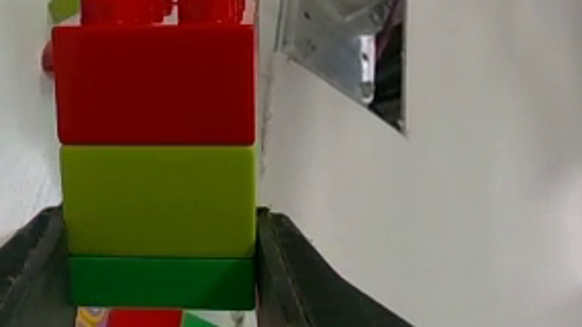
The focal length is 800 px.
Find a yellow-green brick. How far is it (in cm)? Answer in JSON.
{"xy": [164, 201], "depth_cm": 13.1}
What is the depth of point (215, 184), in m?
0.129
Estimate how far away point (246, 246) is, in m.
0.132
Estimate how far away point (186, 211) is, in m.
0.131
